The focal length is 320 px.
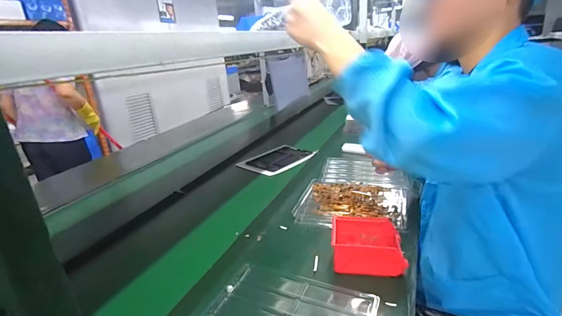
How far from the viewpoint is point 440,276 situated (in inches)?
26.20

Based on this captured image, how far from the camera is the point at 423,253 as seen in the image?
0.709 metres

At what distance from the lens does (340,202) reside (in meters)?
0.849

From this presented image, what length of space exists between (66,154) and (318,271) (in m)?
1.838

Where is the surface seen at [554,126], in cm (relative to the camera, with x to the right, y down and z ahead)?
(42.9, -5.0, 50.5)

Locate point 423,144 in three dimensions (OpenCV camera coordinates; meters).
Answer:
(0.193, -0.018, 0.436)

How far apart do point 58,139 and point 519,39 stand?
210.0 centimetres

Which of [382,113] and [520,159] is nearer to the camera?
[382,113]

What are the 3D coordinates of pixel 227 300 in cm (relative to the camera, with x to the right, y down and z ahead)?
(-9.6, 25.5, 57.7)

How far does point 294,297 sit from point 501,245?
377mm

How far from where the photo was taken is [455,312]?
0.660m

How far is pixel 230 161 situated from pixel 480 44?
2.957 feet

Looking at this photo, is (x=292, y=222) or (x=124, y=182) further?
(x=124, y=182)

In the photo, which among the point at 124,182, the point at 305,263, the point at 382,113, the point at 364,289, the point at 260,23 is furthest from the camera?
the point at 260,23

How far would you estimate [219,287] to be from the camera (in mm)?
599

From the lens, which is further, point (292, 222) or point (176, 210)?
point (176, 210)

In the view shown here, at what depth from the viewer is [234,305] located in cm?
56.8

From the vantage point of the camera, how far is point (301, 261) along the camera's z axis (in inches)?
26.17

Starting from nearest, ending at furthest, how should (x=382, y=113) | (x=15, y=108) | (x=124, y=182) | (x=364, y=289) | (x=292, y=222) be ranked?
(x=382, y=113)
(x=364, y=289)
(x=292, y=222)
(x=124, y=182)
(x=15, y=108)

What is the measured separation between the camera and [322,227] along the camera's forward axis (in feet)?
2.544

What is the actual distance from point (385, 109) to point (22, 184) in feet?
1.373

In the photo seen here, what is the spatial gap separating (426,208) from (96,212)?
98.6cm

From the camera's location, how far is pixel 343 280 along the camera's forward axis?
24.22 inches
